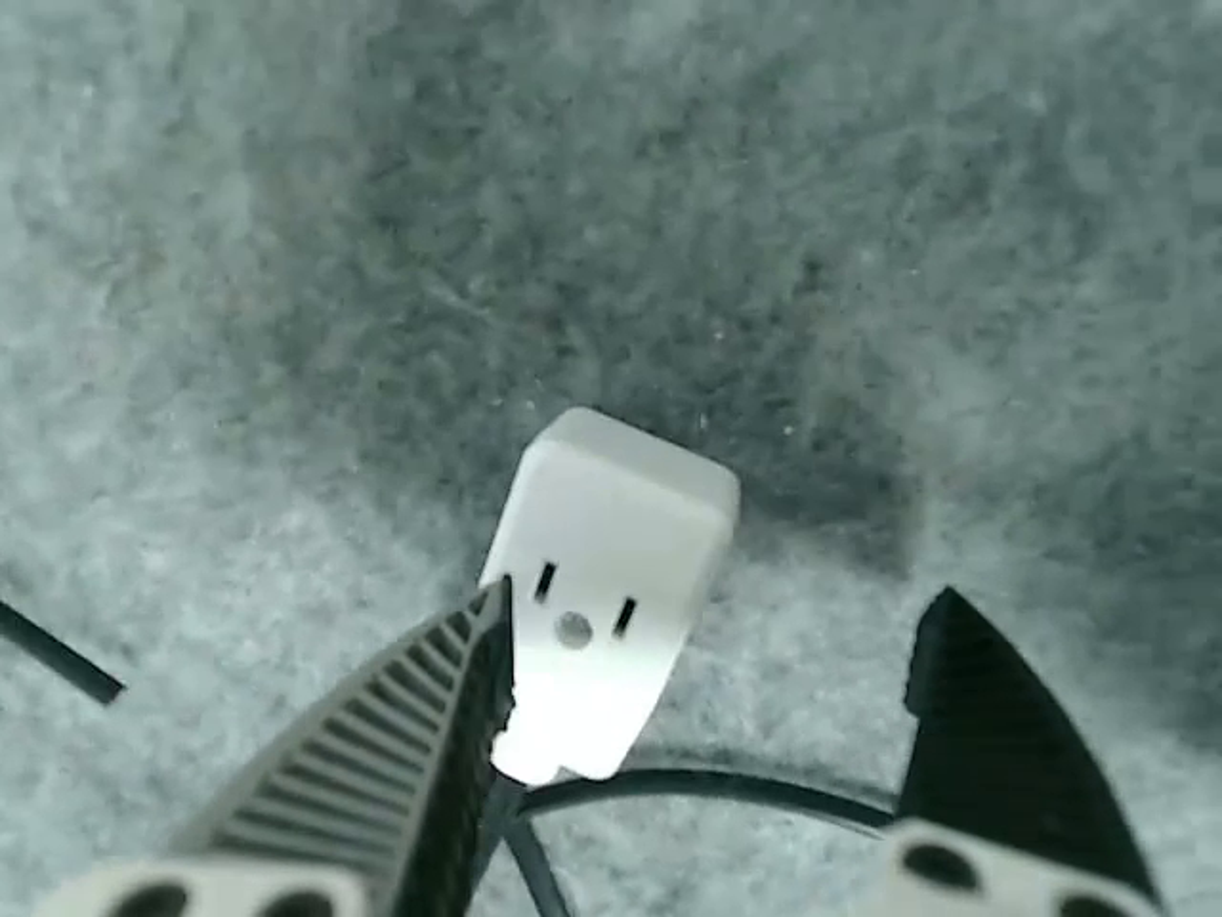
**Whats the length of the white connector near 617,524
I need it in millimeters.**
59

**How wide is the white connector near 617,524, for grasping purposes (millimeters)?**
30

